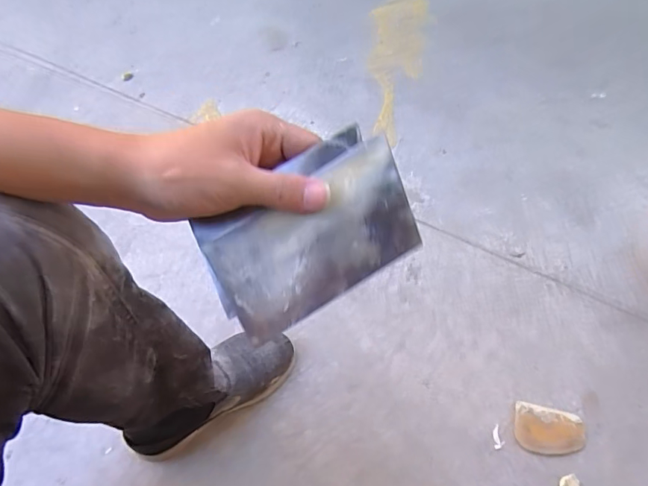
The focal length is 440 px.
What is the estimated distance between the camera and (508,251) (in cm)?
78.7

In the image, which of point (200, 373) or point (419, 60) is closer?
point (200, 373)

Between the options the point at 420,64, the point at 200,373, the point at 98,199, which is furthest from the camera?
the point at 420,64

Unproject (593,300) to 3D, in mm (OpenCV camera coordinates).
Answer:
(454, 98, 741)

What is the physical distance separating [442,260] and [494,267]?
0.09 meters

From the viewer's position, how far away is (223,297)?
27.5 centimetres

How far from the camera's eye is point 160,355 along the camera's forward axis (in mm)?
440

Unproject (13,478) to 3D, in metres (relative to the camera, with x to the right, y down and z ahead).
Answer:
(-0.451, 0.344, 0.639)

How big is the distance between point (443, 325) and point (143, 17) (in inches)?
42.07

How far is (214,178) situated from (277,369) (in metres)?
0.47

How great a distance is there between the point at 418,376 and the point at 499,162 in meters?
0.46

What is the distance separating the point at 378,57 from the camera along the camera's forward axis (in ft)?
3.41

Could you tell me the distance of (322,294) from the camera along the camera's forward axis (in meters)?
0.26

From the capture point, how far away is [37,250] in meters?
0.26

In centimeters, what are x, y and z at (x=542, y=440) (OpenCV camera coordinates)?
(31.5, 28.6, 63.3)

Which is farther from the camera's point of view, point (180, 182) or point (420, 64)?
point (420, 64)

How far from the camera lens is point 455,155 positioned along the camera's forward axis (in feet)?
2.91

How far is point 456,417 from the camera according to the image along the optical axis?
0.66 m

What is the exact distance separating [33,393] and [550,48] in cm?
118.1

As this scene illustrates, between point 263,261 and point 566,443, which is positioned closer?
point 263,261

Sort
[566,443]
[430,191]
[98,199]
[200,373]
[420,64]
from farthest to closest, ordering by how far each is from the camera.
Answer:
[420,64] > [430,191] > [566,443] > [200,373] > [98,199]

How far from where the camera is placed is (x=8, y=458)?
0.65 metres

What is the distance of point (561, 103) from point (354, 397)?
0.76 m
